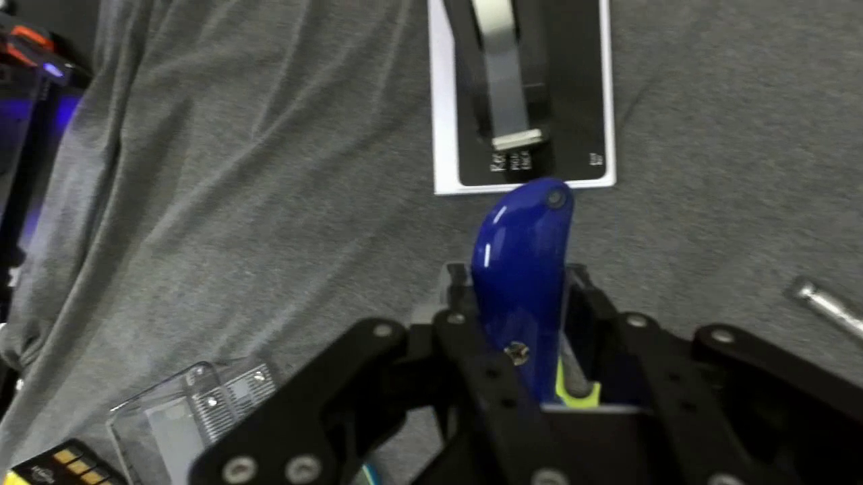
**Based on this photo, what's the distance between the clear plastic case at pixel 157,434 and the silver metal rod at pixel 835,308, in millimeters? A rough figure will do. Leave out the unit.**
476

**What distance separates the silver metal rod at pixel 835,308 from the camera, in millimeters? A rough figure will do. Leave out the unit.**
304

